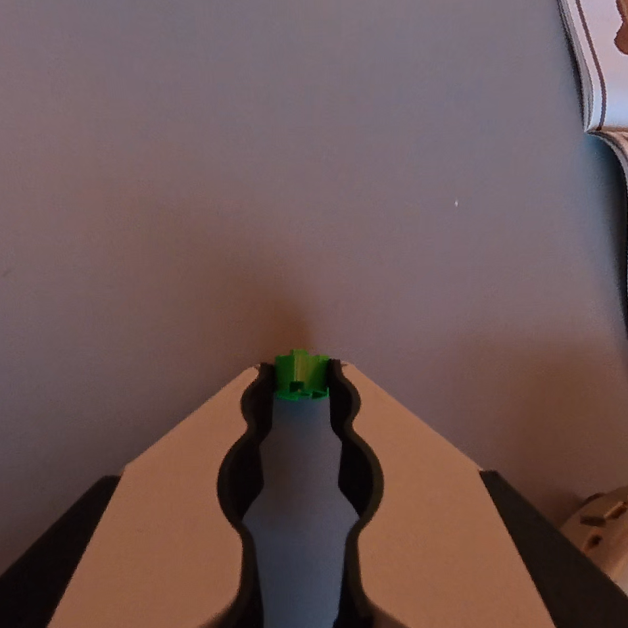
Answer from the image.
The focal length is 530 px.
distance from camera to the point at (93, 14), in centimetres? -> Approx. 17.1 cm
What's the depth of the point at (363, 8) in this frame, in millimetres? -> Approx. 208 mm
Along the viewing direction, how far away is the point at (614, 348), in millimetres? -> Approx. 206 mm
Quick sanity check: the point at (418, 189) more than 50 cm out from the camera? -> No
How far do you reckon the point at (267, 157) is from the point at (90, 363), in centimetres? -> Approx. 8.4 cm
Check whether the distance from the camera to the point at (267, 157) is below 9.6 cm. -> No
